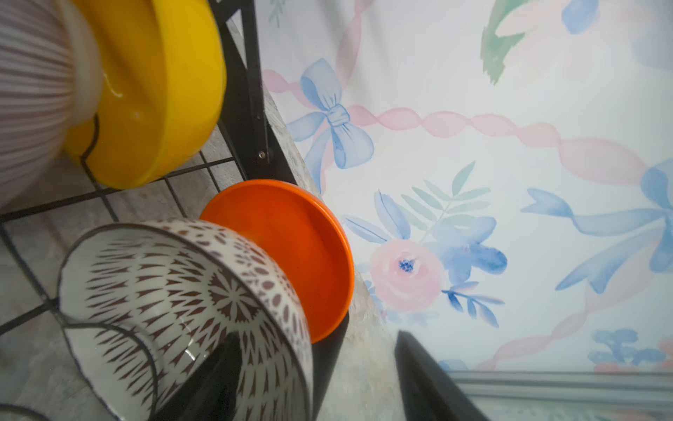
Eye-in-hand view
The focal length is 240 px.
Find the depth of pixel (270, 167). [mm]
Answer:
200
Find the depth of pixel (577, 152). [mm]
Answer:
268
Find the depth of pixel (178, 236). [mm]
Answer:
75
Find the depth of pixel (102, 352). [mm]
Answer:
114
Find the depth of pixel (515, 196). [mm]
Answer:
305
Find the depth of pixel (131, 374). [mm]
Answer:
119
